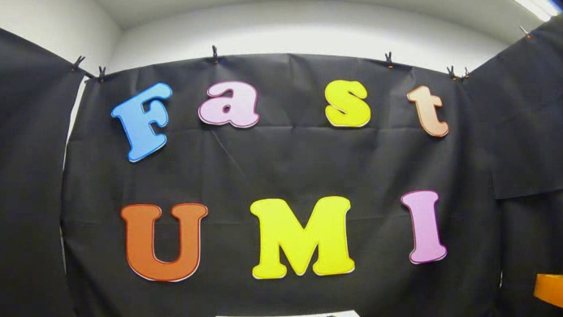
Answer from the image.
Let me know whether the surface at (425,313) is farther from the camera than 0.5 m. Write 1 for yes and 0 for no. 1
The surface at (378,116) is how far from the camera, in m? 1.06 m
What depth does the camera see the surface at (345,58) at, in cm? 120 cm
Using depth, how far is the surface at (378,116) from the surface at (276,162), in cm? 51 cm
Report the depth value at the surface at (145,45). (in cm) 118 cm
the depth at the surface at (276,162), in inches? 37 in
